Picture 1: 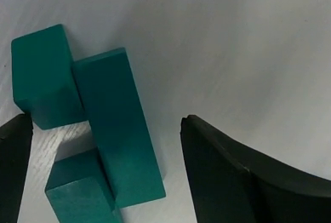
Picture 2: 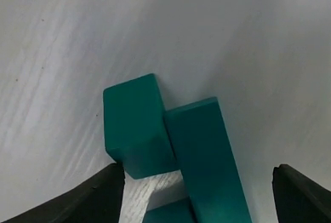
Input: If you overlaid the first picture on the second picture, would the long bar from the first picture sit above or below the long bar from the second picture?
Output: above
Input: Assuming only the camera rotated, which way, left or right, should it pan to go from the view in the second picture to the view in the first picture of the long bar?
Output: right
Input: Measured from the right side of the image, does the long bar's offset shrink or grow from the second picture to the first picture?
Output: grow
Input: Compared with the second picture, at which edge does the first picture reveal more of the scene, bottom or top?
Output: bottom
